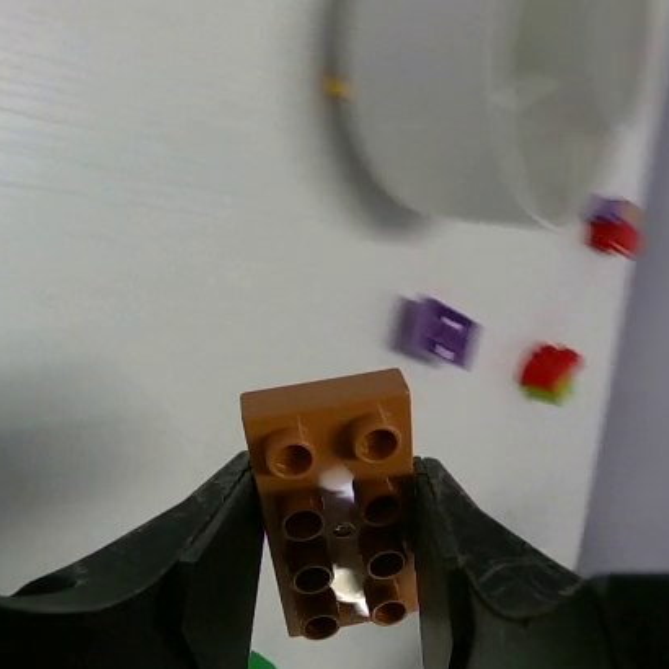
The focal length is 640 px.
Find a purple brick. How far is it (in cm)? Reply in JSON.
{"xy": [434, 333], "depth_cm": 38.2}
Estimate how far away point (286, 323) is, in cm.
30.9
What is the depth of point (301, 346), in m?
0.321
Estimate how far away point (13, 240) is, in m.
0.203
